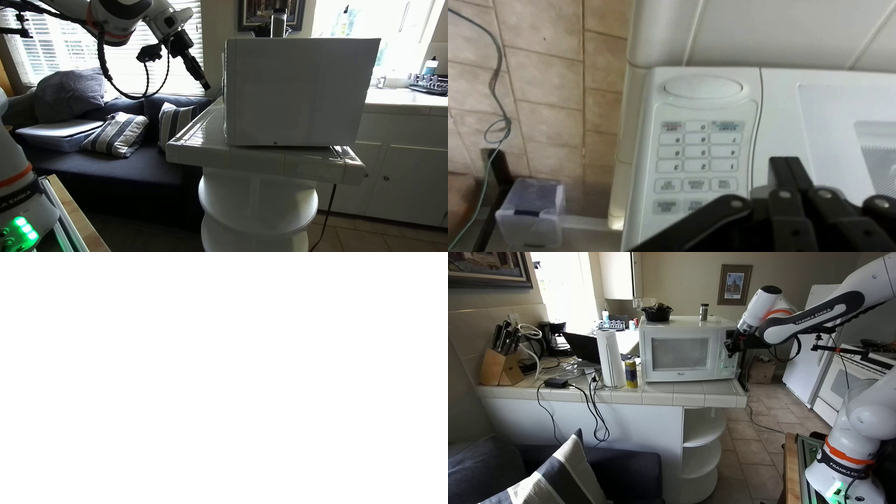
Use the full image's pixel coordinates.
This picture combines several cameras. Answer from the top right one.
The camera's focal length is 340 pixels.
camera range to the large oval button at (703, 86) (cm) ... 28.2
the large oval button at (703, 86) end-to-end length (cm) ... 6.5
